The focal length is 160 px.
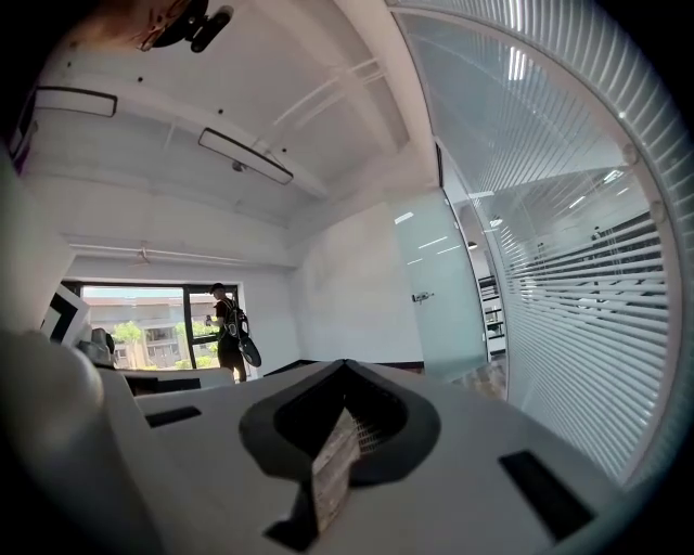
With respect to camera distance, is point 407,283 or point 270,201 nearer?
point 407,283

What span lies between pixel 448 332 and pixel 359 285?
4.612 ft

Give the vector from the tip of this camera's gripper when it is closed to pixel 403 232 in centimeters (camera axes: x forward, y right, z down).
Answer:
(155.9, 61.4, -55.6)

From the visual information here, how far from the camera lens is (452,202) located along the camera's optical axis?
1.88 m

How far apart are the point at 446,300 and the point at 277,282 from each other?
2925mm

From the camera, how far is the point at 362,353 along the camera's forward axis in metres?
2.47

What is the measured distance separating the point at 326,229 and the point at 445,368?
2.71 m

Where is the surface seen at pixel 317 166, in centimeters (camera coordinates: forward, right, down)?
(241.4, -51.0, -190.9)

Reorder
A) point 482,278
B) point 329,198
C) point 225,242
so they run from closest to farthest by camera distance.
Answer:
point 482,278
point 225,242
point 329,198

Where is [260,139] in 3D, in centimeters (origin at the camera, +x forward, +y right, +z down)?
(142.8, -101.3, -164.1)

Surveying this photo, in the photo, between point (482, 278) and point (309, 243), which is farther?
point (309, 243)

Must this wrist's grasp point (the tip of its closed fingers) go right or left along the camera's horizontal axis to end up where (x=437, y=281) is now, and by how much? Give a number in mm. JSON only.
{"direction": "right", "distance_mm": 965}

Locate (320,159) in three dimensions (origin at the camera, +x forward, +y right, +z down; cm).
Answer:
(229.8, -43.9, -194.9)

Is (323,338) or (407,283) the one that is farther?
(323,338)

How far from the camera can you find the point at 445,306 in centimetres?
157.0

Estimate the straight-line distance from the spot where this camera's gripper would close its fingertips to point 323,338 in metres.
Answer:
2.98

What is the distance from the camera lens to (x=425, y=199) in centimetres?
178.1

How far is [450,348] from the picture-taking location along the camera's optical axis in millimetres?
1502

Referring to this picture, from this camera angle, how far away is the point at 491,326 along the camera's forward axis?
5.432 feet

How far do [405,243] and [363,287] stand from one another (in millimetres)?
1044

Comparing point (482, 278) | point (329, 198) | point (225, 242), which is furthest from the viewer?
point (329, 198)

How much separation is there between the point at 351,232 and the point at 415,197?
1139 mm

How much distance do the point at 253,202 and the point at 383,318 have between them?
3.06 meters

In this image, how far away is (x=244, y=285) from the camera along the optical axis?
2.57 metres

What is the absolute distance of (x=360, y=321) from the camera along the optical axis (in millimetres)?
2502

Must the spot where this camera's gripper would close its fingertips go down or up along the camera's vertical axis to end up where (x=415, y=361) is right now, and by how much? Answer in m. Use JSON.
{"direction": "down", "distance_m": 1.105}

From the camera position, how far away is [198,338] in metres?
2.04
